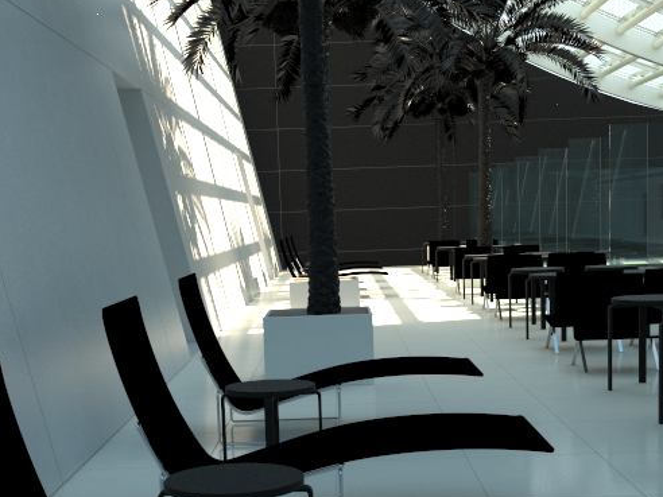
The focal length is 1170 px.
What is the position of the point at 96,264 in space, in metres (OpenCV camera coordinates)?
(-1.90, 0.14, 9.50)

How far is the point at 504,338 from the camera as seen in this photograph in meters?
14.2

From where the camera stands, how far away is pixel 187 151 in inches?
728

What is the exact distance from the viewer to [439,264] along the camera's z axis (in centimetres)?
2776

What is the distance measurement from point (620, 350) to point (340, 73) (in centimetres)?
2423

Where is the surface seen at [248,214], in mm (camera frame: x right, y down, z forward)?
(-1952, -764, 27859)

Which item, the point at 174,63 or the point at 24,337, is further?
the point at 174,63

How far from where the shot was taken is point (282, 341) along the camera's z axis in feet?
35.0

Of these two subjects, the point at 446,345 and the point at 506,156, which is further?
the point at 506,156

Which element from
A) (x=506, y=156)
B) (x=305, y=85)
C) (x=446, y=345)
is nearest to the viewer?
(x=305, y=85)

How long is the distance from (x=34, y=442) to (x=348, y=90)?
29.9 meters

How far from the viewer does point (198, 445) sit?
6184 millimetres

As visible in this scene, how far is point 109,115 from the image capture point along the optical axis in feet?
39.8

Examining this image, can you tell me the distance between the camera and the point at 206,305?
15.8m

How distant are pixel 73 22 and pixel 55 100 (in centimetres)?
205

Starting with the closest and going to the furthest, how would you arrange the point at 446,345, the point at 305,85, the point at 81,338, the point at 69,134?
the point at 81,338 < the point at 69,134 < the point at 305,85 < the point at 446,345

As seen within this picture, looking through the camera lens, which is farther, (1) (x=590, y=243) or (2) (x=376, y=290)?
(2) (x=376, y=290)

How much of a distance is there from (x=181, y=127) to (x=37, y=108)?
31.3 ft

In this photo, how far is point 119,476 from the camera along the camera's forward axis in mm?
7068

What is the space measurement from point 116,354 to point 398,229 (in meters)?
30.7

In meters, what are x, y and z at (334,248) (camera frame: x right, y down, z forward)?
(0.03, 0.01, 11.24)

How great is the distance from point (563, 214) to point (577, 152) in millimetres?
3023

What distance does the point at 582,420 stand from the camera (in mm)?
8443
